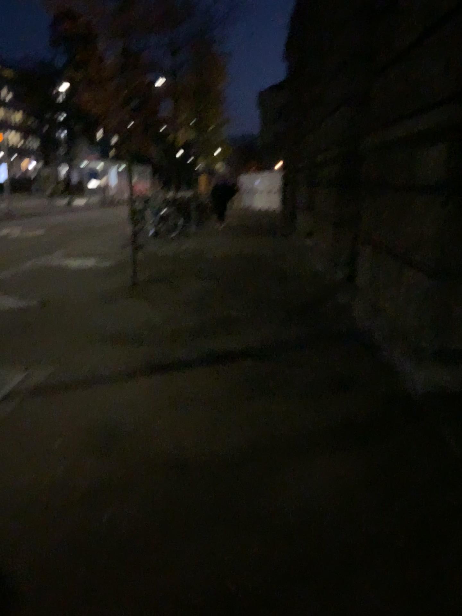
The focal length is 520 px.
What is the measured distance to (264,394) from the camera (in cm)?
332

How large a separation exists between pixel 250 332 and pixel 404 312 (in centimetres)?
145

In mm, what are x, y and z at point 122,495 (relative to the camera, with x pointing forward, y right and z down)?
(2217, -461, 836)

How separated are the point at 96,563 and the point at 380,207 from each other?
12.1ft

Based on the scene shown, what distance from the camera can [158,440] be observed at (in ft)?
8.87

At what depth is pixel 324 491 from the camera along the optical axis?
2.28 metres

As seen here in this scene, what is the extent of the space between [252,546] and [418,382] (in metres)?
1.94

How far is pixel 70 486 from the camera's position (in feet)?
7.50

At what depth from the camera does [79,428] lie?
9.28 ft

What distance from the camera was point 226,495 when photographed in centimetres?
223

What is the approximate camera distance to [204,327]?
15.8ft

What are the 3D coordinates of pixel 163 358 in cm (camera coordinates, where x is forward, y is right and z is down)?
(397, -51, 44)

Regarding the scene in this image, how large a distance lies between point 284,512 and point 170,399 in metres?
1.27

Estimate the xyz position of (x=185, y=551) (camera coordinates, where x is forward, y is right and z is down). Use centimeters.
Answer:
(189, -16, 91)

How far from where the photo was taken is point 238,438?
274 cm

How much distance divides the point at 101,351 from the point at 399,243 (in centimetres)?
247

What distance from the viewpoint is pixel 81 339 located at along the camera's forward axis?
4453mm
